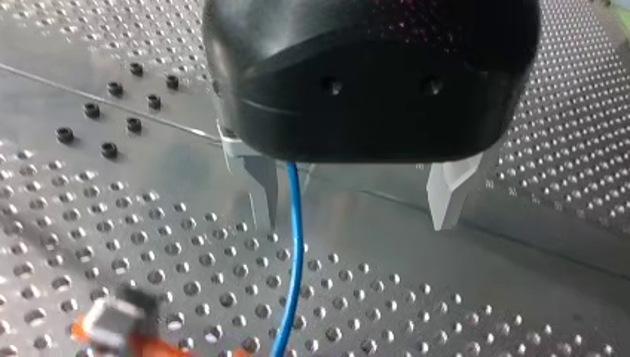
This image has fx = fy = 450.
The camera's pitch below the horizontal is 43 degrees.
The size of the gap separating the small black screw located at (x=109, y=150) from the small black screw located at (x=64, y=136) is 2 centimetres.
